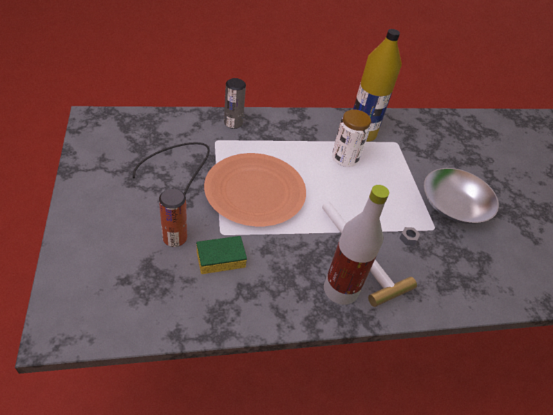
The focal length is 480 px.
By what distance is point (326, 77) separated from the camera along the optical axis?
9.256 ft

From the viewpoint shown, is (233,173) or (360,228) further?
(233,173)

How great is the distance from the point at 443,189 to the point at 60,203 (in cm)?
94.6

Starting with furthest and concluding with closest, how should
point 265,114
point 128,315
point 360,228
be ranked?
point 265,114, point 128,315, point 360,228

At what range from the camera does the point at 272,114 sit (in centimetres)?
139.6

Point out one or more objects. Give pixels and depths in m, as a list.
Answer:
- bowl (460, 196): 1.249 m
- hammer (376, 270): 1.029 m
- nut (412, 234): 1.132 m
- can (234, 103): 1.263 m

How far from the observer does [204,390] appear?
4.956ft

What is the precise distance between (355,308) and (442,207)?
400 mm

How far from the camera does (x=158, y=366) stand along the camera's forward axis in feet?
5.065

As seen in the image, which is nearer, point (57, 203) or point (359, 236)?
point (359, 236)

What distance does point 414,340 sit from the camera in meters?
1.717

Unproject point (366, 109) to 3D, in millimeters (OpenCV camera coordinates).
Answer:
(243, -263, 1283)

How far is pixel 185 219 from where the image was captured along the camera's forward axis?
0.995m

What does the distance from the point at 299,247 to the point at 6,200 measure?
1428 millimetres

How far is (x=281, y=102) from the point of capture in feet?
8.517

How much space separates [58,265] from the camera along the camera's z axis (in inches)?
38.29

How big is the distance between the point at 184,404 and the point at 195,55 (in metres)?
2.020

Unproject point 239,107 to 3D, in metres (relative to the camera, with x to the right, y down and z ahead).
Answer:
(-0.099, -0.268, 1.278)
